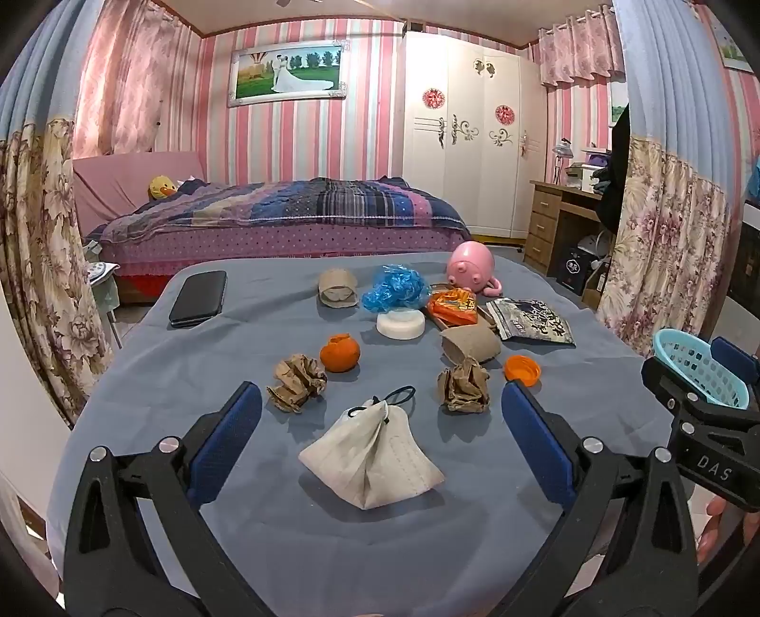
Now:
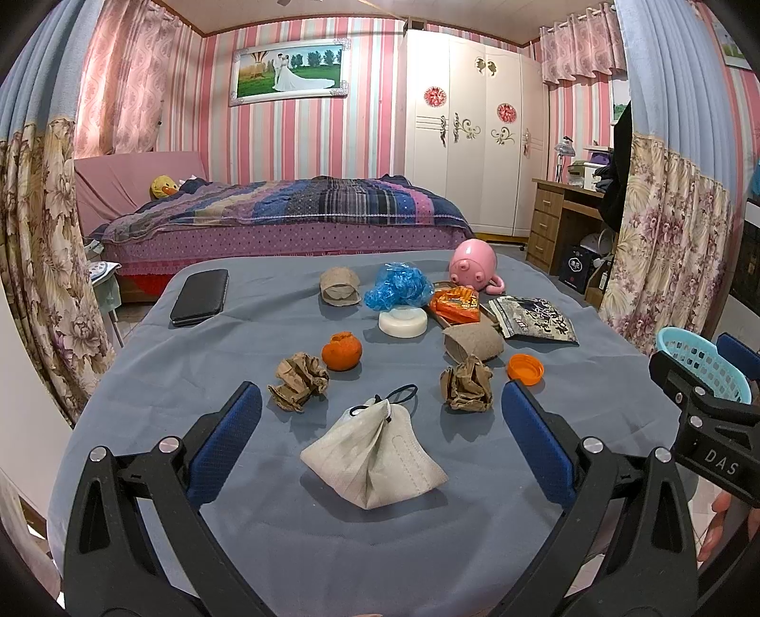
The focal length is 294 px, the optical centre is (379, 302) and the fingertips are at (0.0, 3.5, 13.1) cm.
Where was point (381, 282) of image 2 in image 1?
[379, 284]
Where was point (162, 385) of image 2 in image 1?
[160, 386]
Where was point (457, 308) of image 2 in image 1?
[454, 310]
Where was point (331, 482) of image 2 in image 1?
[329, 483]
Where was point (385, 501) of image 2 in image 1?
[383, 502]
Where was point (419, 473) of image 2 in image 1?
[416, 474]
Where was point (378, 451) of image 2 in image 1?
[376, 452]
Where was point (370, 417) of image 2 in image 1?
[368, 419]
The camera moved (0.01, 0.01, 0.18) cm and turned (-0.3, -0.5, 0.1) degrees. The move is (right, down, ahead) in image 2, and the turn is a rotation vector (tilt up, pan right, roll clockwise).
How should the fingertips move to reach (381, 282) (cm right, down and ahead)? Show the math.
In image 1: (379, 284)
Lens distortion: small
Corrected for the turn = (379, 284) rotated by (0.3, 0.5, -0.1) degrees = (382, 282)
Parallax in x = 382 - 381 = 1 px, too small to triangulate
Estimated depth: about 35.1 cm
Right of the camera = (x - centre x) * depth / focal length = (381 - 379) * 35.1 / 294 = 0.2 cm
Down from the camera = (y - centre y) * depth / focal length = (282 - 302) * 35.1 / 294 = -2.4 cm
Offset = (right, down, depth) - fingertips = (0.2, -2.4, 35.1) - (0.0, 3.5, 13.1) = (0.2, -5.9, 22.0) cm
Would closing now pinch that exact spot? no
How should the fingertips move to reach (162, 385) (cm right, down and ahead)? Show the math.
In image 1: (160, 386)
Lens distortion: too large to triangulate
Estimated depth: about 22.8 cm
Right of the camera: about -21.9 cm
Down from the camera: about 8.4 cm
Offset = (right, down, depth) - fingertips = (-21.9, 8.4, 22.8) - (0.0, 3.5, 13.1) = (-21.9, 4.9, 9.7) cm
Would closing now pinch that exact spot? no
